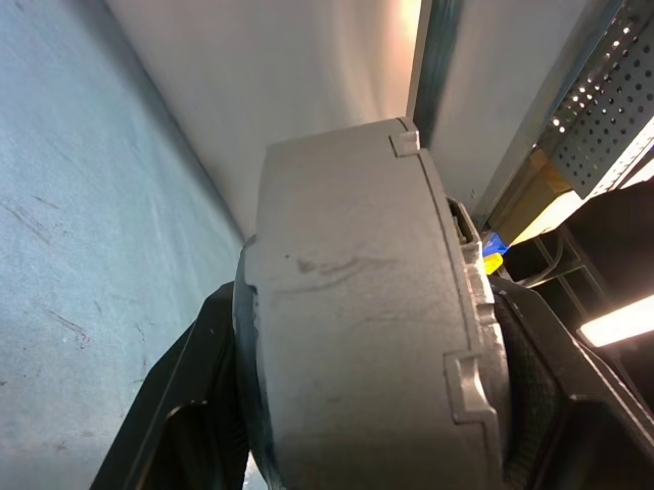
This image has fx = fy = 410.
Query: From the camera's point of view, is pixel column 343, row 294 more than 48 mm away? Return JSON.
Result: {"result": true}
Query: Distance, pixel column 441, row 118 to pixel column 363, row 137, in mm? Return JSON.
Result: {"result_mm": 722}
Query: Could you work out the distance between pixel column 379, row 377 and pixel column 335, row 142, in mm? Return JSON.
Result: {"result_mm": 49}
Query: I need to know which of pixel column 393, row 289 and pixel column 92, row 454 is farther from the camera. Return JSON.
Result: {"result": "pixel column 92, row 454"}
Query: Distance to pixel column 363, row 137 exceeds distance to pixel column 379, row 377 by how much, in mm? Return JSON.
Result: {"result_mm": 23}
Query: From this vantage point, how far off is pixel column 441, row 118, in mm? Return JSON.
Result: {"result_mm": 741}
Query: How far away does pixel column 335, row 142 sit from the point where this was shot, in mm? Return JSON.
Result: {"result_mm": 85}
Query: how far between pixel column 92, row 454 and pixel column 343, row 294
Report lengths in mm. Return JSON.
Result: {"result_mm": 158}
